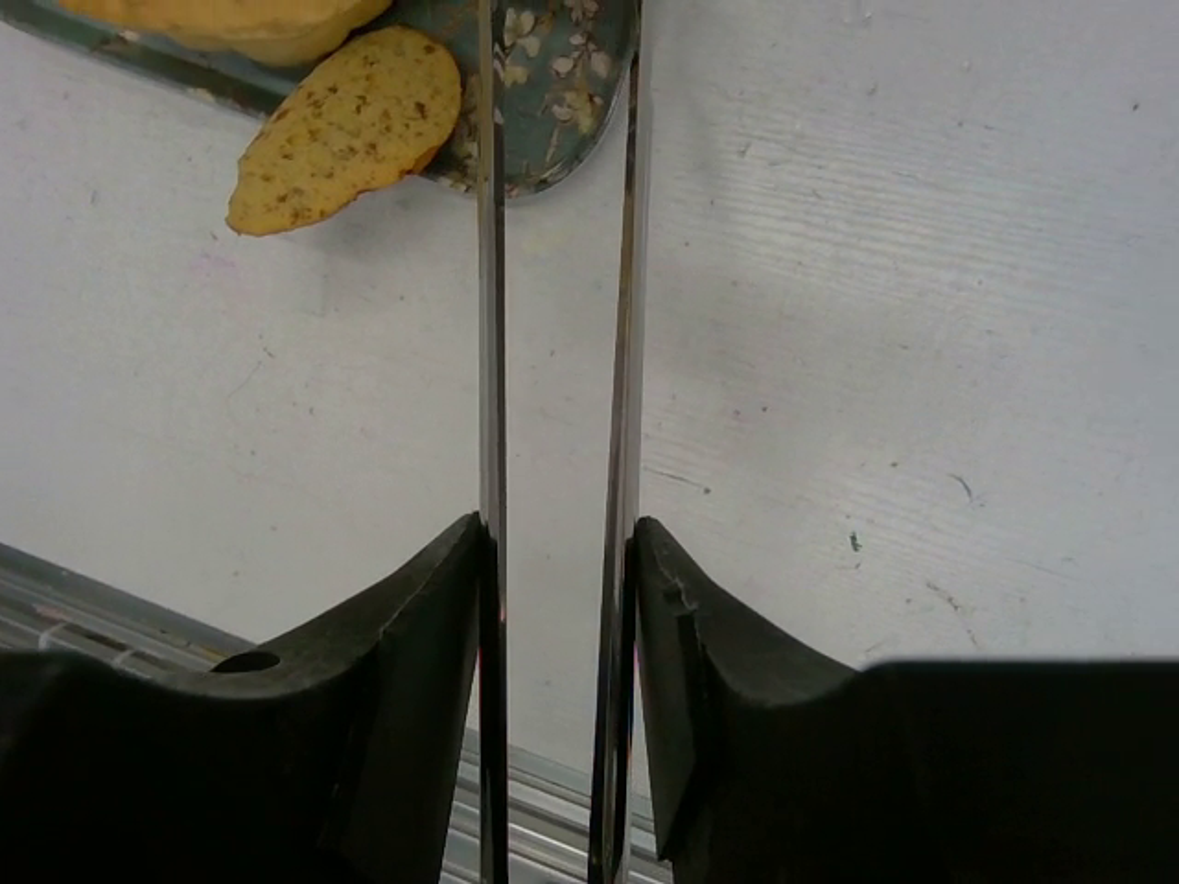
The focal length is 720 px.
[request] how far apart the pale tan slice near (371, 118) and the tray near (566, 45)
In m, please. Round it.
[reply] approx. 0.08 meters
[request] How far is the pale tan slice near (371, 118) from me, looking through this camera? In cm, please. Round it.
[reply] approx. 26 centimeters
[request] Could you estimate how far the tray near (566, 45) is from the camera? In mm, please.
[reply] approx. 268 millimeters
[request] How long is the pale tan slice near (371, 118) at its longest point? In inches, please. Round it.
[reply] approx. 3 inches
